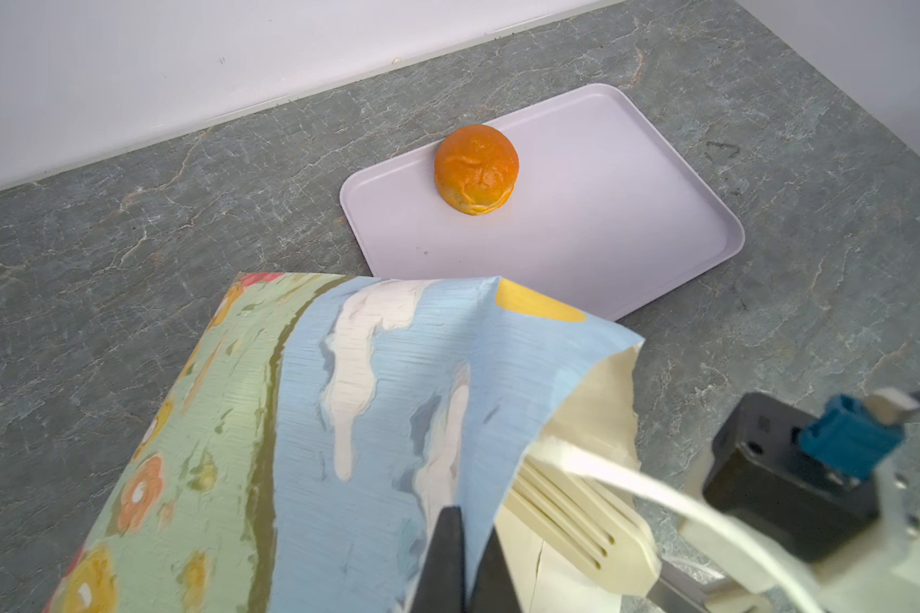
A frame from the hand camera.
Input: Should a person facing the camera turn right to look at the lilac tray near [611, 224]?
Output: no
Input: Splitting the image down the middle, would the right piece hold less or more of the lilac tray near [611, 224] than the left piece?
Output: more
